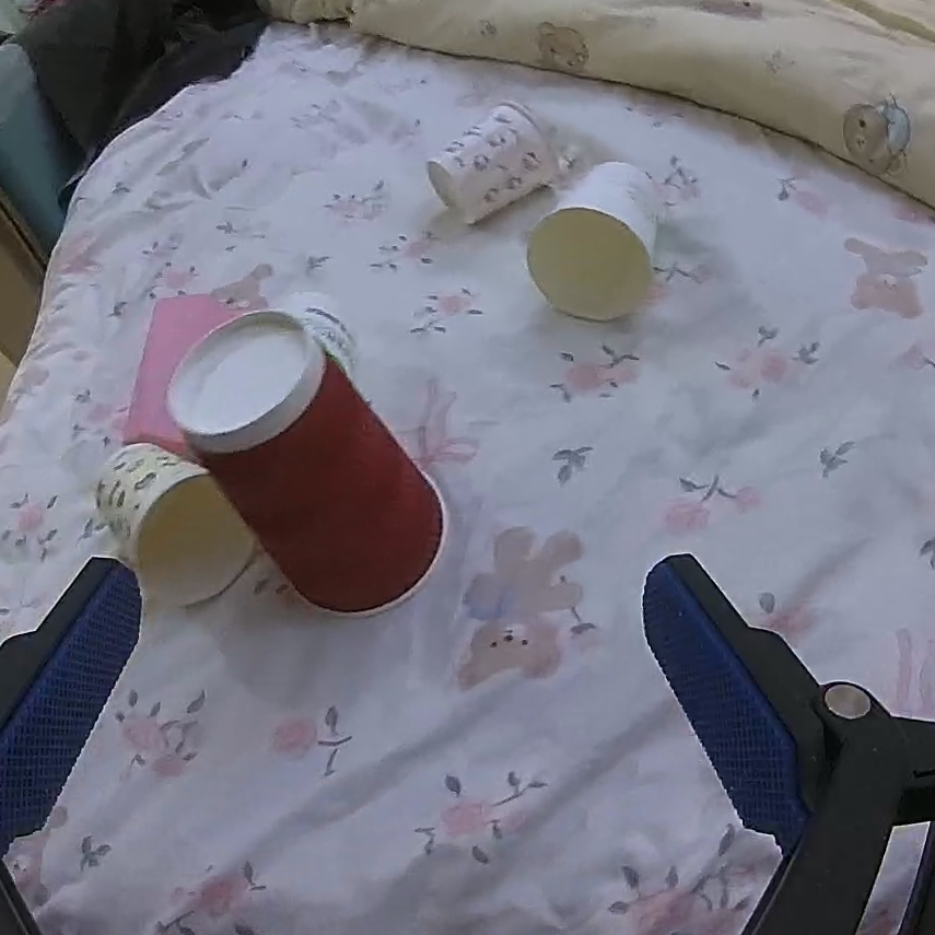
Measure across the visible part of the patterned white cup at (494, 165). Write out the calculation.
Actual size ~ 5.9 cm
Edges: (467, 130), (520, 199)
Apparent size = sqrt((520 - 467)**2 + (199 - 130)**2) = 87 px
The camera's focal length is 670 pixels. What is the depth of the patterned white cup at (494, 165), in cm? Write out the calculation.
Distance = focal length * actual size / apparent size = 670 * 5.9 / 87 = 45.4 cm
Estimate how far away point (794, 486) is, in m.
0.25
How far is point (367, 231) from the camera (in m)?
0.50
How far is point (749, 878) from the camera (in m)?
0.15
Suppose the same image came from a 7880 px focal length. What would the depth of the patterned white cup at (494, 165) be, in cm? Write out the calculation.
Distance = focal length * actual size / apparent size = 7880 * 5.9 / 87 = 534.4 cm
